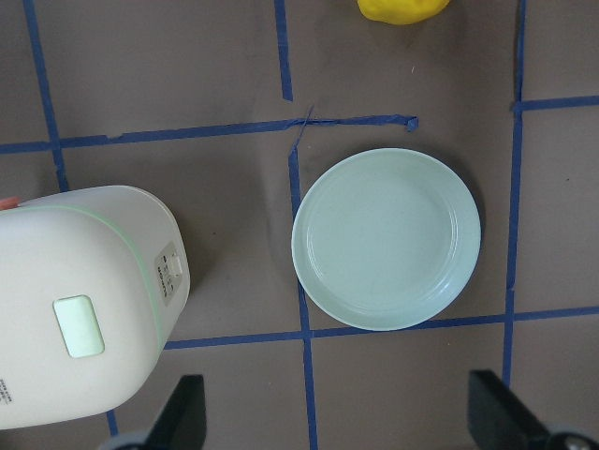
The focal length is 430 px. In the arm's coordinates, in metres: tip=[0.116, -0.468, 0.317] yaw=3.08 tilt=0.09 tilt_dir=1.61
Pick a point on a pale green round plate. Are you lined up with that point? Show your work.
Pale green round plate: pixel (386, 238)
Going straight down, the gripper lands at: (311, 228)
Offset right in the picture ≈ 0.082 m
Offset up in the picture ≈ -0.015 m
Picture right, in the arm's axes = (cos(yaw), sin(yaw)) = (cos(3.08), sin(3.08)) = (-0.998, 0.062)
Picture up, in the arm's axes = (-sin(yaw), cos(yaw)) = (-0.062, -0.998)
Move = offset right × picture right + offset up × picture up = 0.082 × (-0.998, 0.062) + (-0.015) × (-0.062, -0.998) = (-0.081, 0.020) m
Target = tip + move = (0.116, -0.468) + (-0.081, 0.020) = (0.035, -0.448) m
Distance to move = √((-0.081)² + 0.020²) = 0.083 m
Lined up (within 0.02 m)? 0.083 ≥ 0.02, so no
